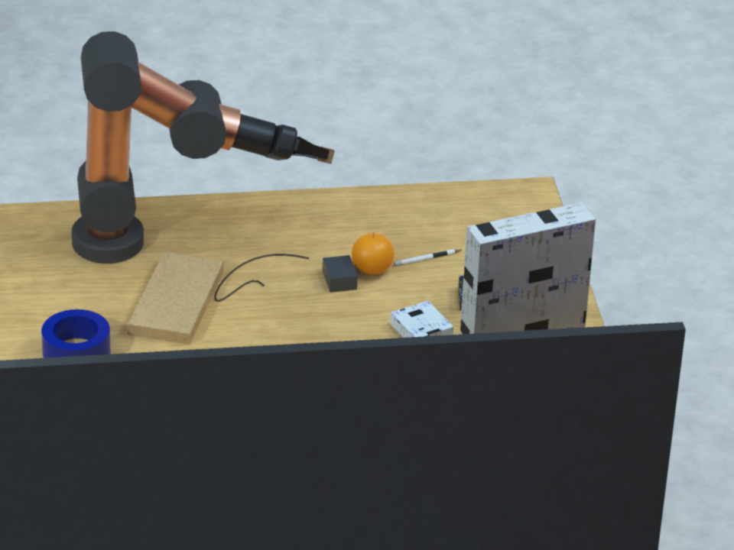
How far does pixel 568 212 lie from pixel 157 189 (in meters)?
1.847

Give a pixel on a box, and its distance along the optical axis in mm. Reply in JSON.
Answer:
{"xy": [528, 272], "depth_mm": 4451}

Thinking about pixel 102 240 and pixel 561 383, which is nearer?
pixel 561 383

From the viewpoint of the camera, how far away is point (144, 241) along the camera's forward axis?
4.831 m

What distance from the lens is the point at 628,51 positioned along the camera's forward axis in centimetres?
667.9

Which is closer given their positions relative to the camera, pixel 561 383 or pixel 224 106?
pixel 561 383

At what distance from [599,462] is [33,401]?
0.905 meters

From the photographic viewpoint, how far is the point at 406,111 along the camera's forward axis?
6421mm

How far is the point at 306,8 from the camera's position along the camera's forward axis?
680.0 centimetres

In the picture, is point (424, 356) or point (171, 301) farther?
point (171, 301)

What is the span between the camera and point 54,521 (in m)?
4.198

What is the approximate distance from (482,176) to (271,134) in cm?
154.1

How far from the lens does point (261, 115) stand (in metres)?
6.384

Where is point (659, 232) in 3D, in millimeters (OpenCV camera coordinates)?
(654, -95, 6039)

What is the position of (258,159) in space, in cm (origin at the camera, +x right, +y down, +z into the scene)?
(-25.0, -26.7, 623.1)

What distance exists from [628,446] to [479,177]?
199.8cm

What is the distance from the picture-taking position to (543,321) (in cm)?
452.6

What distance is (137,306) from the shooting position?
4.632 metres
